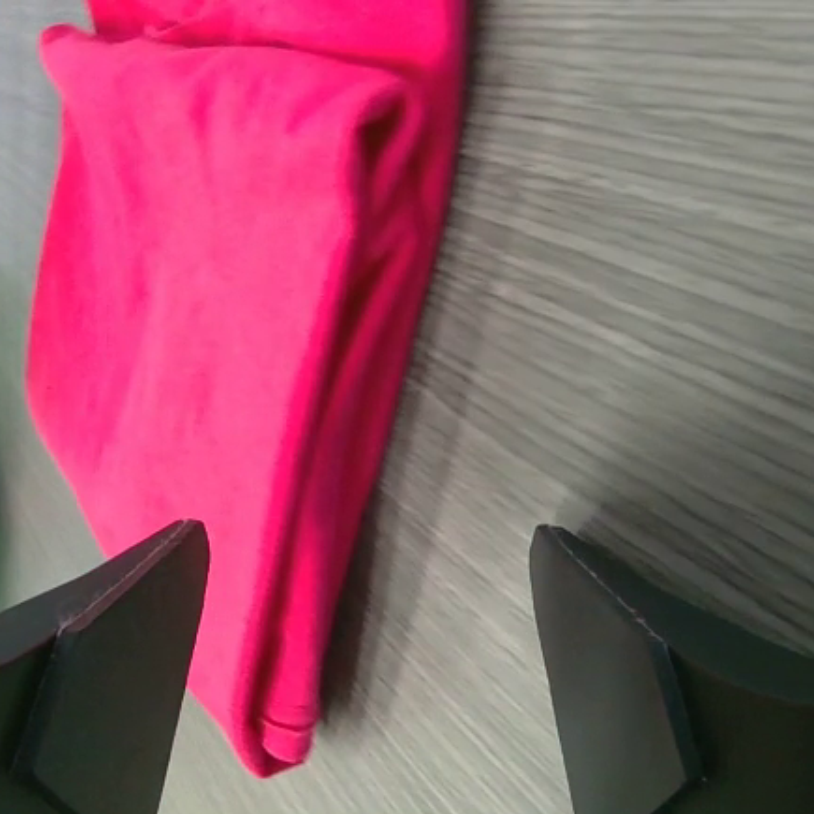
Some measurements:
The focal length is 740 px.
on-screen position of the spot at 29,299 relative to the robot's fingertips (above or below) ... above
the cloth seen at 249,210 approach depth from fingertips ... 0.084 meters
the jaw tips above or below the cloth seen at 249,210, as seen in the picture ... below
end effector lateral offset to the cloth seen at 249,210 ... left by 0.031 meters
